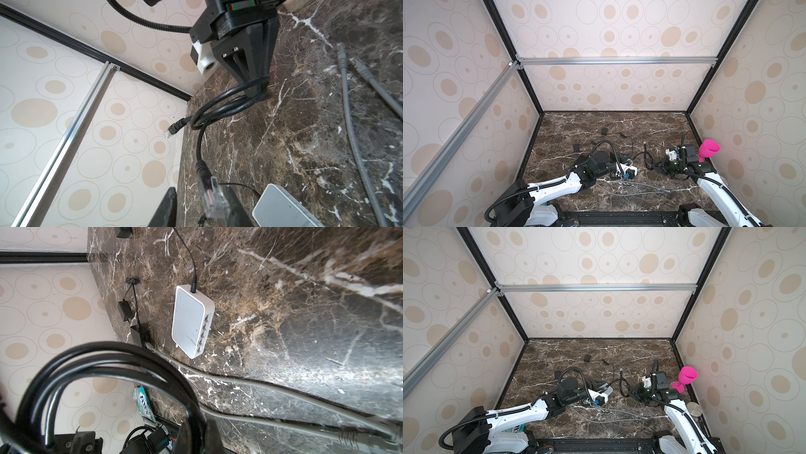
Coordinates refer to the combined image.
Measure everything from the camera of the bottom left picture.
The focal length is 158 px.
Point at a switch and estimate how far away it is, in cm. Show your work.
Location: (188, 322)
Edge pixels: (188, 357), (196, 292)
Size in the image = √((196 - 188)² + (357 - 292)²) = 65 px
Physical size ≈ 10.8 cm
Depth = focal length · physical size / size in the image = 158 · 10.8 / 65 = 26.3 cm
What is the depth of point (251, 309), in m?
0.192
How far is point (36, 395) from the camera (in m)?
0.081
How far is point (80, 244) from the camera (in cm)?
69.0
